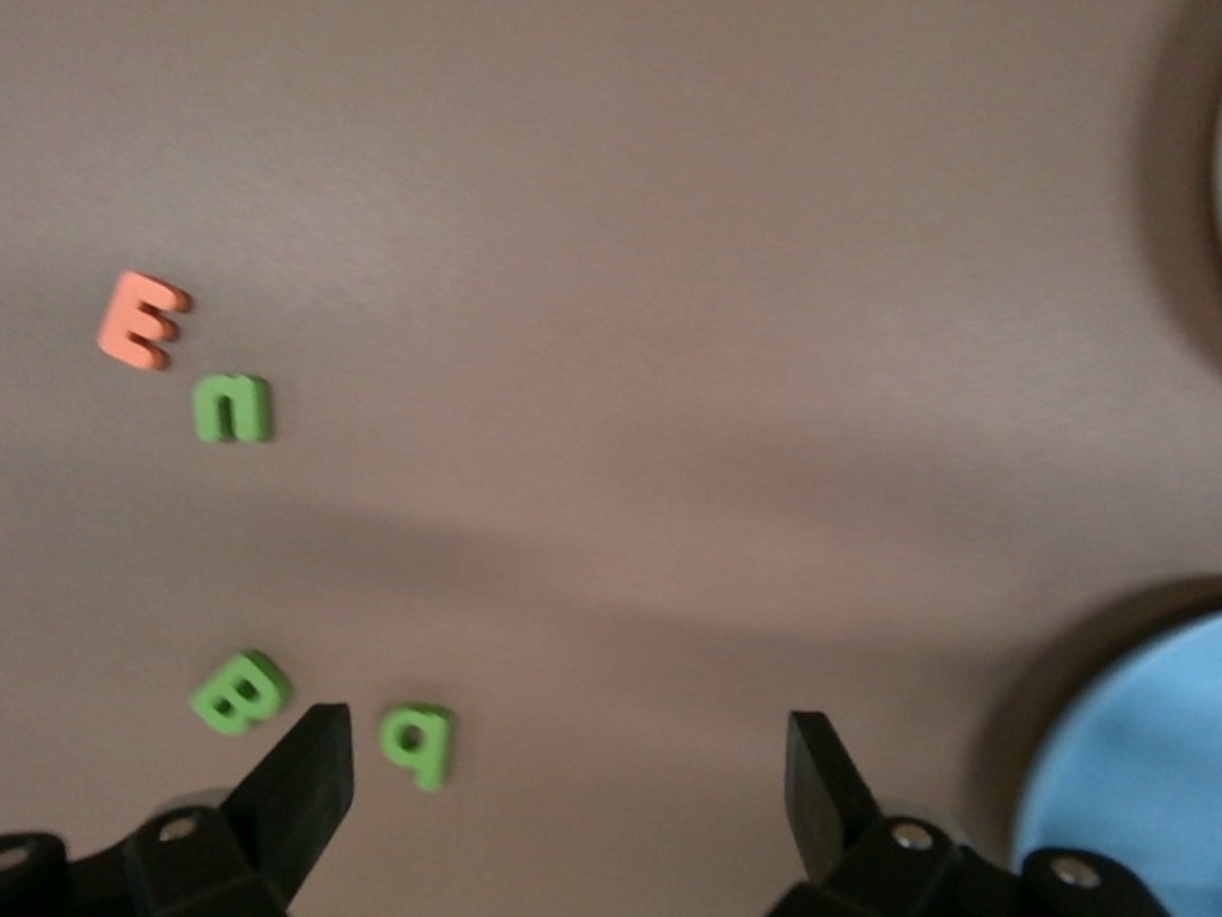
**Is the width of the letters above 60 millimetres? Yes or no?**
no

